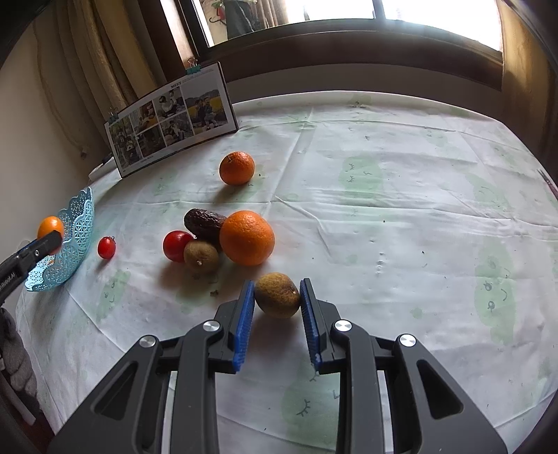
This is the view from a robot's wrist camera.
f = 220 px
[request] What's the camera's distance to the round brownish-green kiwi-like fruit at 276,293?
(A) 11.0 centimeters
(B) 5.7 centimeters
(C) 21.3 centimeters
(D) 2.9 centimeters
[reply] A
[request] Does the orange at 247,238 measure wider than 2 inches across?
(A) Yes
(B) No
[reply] B
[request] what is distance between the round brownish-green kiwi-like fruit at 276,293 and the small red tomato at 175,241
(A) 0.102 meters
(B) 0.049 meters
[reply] A
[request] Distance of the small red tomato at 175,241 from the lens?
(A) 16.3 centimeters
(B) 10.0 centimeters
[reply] A
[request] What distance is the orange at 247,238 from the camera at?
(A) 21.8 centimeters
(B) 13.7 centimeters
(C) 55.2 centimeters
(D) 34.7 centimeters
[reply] B
